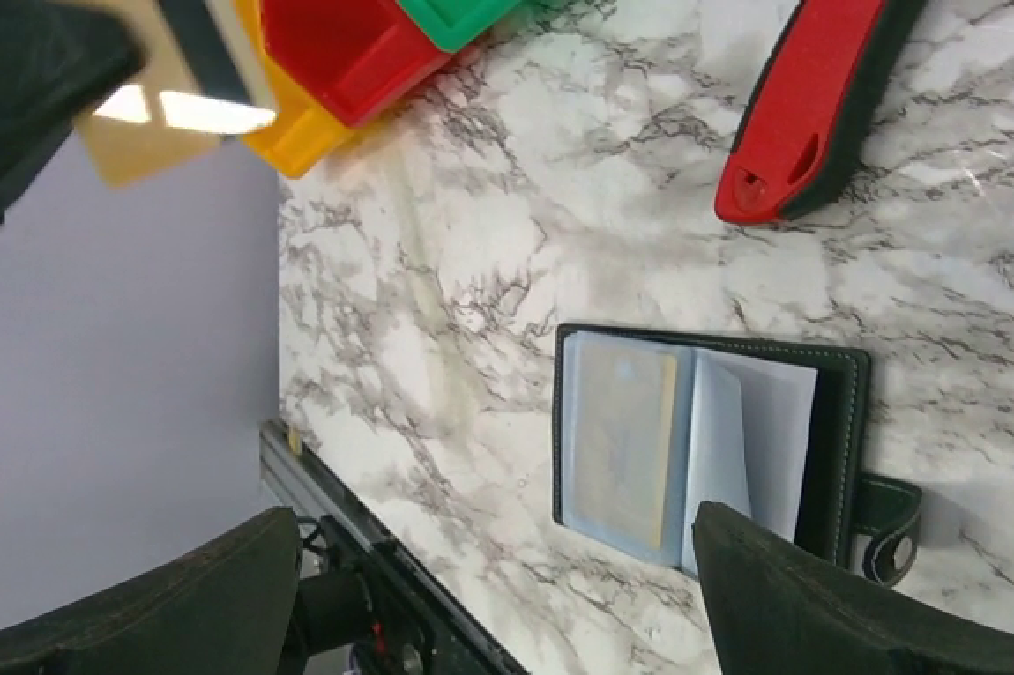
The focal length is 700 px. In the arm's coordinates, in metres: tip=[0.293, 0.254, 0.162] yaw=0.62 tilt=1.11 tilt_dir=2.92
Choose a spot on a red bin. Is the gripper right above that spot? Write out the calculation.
Red bin: at (387, 62)
Spot straight below the gripper: (836, 447)
Gap right in the picture: about -0.242 m
Gap up in the picture: about 0.185 m
Picture right, in the arm's axes = (cos(yaw), sin(yaw)) = (cos(0.62), sin(0.62)) = (0.814, 0.581)
Picture up, in the arm's axes = (-sin(yaw), cos(yaw)) = (-0.581, 0.814)
Move = gap right * picture right + gap up * picture up = -0.242 * (0.814, 0.581) + 0.185 * (-0.581, 0.814) = (-0.304, 0.010) m
New position = tip + move = (0.293, 0.254) + (-0.304, 0.010) = (-0.011, 0.264) m
Distance to move = sqrt((-0.304)^2 + 0.010^2) = 0.304 m
Lined up (within 0.02 m)? 0.304 >= 0.02, so no
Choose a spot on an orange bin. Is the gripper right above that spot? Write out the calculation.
Orange bin: at (304, 131)
Spot straight below the gripper: (836, 447)
Gap right in the picture: about -0.369 m
Gap up in the picture: about 0.178 m
Picture right, in the arm's axes = (cos(yaw), sin(yaw)) = (cos(0.62), sin(0.62)) = (0.814, 0.581)
Picture up, in the arm's axes = (-sin(yaw), cos(yaw)) = (-0.581, 0.814)
Move = gap right * picture right + gap up * picture up = -0.369 * (0.814, 0.581) + 0.178 * (-0.581, 0.814) = (-0.404, -0.069) m
New position = tip + move = (0.293, 0.254) + (-0.404, -0.069) = (-0.111, 0.185) m
Distance to move = sqrt((-0.404)^2 + (-0.069)^2) = 0.410 m
Lined up (within 0.02 m)? 0.410 >= 0.02, so no
